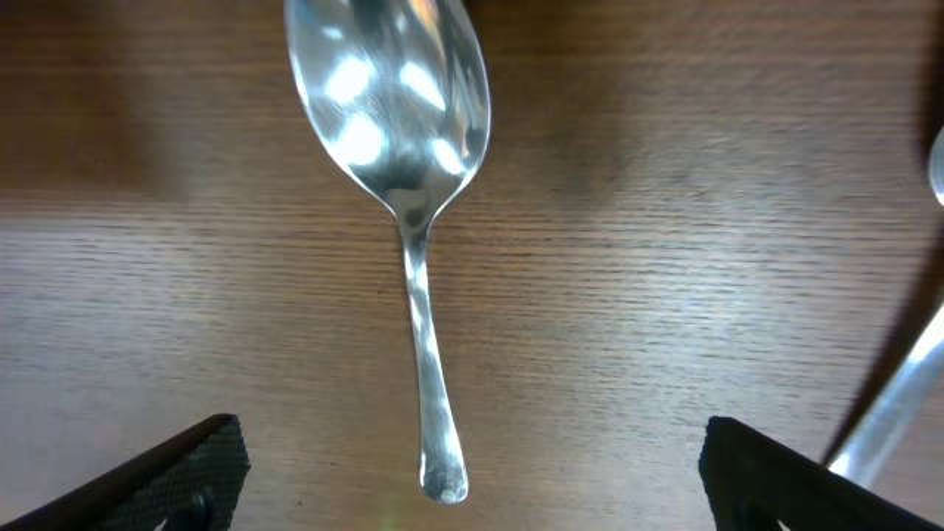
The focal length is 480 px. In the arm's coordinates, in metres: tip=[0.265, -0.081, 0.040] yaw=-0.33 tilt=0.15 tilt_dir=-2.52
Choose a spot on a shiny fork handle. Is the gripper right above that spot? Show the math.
Shiny fork handle: pixel (866, 449)
Spot straight below the gripper: (483, 291)
Error right in the picture ≈ 0.128 m
Error up in the picture ≈ -0.055 m
Picture right, in the arm's axes = (cos(yaw), sin(yaw)) = (cos(-0.33), sin(-0.33)) = (0.946, -0.324)
Picture up, in the arm's axes = (-sin(yaw), cos(yaw)) = (0.324, 0.946)
Move = error right × picture right + error up × picture up = 0.128 × (0.946, -0.324) + (-0.055) × (0.324, 0.946) = (0.103, -0.094) m
Goal = tip + move = (0.265, -0.081) + (0.103, -0.094) = (0.368, -0.175) m
Distance to move = √(0.103² + (-0.094)²) = 0.139 m
Lined up (within 0.02 m)? 0.139 ≥ 0.02, so no
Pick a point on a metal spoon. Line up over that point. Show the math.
Metal spoon: pixel (388, 67)
Spot straight below the gripper: (483, 291)
Error right in the picture ≈ -0.019 m
Error up in the picture ≈ 0.063 m
Picture right, in the arm's axes = (cos(yaw), sin(yaw)) = (cos(-0.33), sin(-0.33)) = (0.946, -0.324)
Picture up, in the arm's axes = (-sin(yaw), cos(yaw)) = (0.324, 0.946)
Move = error right × picture right + error up × picture up = -0.019 × (0.946, -0.324) + 0.063 × (0.324, 0.946) = (0.002, 0.066) m
Goal = tip + move = (0.265, -0.081) + (0.002, 0.066) = (0.267, -0.015) m
Distance to move = √(0.002² + 0.066²) = 0.066 m
Lined up before the move (within 0.02 m)? 0.066 ≥ 0.02, so no
